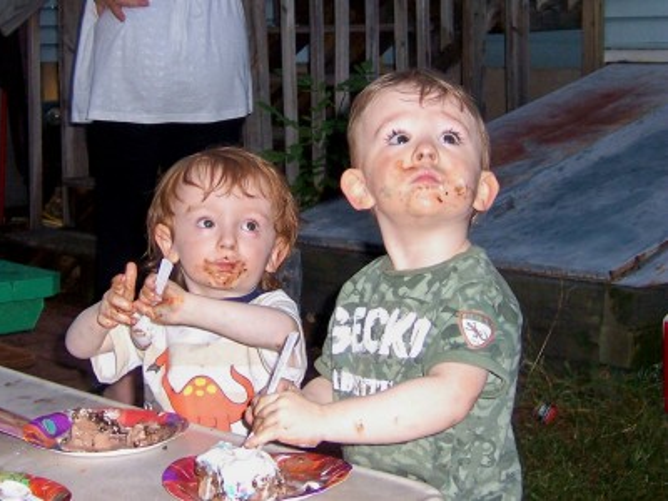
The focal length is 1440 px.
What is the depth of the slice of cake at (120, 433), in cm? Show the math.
Edges: (67, 430), (182, 430)
Real size ≈ 15.7 cm
Size in pixels = 182 − 67 = 115 px
Distance from the camera = focal length × real size / size in pixels = 1440 × 15.7 / 115 = 196.6 cm
